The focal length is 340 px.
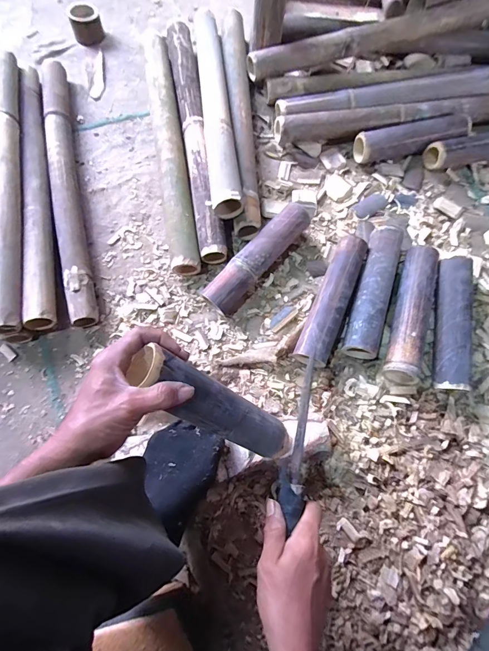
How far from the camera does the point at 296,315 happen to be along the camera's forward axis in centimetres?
65.1

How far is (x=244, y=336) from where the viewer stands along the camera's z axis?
0.64 m

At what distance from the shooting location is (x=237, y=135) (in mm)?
703

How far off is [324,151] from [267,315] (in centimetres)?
42.6

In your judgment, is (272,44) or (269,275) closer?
(269,275)

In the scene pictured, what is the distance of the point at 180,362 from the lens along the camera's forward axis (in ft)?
1.24

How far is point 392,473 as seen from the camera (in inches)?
22.45

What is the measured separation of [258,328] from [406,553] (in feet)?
1.43

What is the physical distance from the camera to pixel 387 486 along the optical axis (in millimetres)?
564

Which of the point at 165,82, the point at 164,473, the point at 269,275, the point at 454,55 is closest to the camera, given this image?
the point at 164,473

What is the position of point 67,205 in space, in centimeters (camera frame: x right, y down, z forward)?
(-35.0, -23.8, 66.9)

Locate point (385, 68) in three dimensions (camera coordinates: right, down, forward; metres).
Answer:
(0.361, -0.658, 0.865)

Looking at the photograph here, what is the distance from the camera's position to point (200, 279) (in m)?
0.67

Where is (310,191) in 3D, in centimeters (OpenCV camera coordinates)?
(14.6, -29.5, 74.7)

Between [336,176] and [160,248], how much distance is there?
0.42m

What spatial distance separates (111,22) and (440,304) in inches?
42.18

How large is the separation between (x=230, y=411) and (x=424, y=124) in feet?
2.46

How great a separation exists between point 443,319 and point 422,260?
0.12 metres

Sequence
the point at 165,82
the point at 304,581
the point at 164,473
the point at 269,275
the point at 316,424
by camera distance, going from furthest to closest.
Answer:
the point at 165,82 > the point at 269,275 > the point at 316,424 > the point at 164,473 > the point at 304,581

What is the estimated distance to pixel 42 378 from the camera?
602mm

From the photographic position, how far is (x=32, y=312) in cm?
56.7

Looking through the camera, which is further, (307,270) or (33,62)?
(33,62)

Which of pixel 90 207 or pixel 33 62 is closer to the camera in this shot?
pixel 90 207
